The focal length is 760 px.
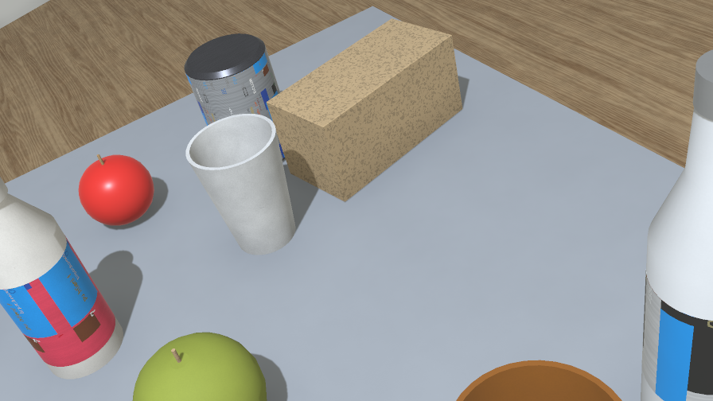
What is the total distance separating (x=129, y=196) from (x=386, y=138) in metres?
0.23

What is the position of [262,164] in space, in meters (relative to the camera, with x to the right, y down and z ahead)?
(-0.069, -0.027, 0.564)

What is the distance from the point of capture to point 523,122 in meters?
0.68

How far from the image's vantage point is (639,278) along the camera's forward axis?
1.709ft

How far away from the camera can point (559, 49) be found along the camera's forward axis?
2.49m

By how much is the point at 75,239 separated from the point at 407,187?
30.5 cm

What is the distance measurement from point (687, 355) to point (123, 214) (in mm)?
472

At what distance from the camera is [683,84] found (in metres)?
2.21

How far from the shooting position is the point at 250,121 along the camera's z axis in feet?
1.98

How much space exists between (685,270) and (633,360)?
15.4 cm

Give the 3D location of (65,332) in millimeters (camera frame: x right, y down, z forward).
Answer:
(-203, 93, 533)

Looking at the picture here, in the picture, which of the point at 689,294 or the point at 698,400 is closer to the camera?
the point at 689,294

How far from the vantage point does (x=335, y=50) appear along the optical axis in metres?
0.86

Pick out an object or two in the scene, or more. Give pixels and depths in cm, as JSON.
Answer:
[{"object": "box", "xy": [367, 107], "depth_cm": 62.7}, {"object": "cup", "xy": [247, 182], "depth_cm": 56.5}]

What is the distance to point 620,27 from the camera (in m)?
2.52

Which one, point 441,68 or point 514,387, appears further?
point 441,68

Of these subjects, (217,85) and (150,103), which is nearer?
(217,85)

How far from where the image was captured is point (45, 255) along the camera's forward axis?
0.50 metres
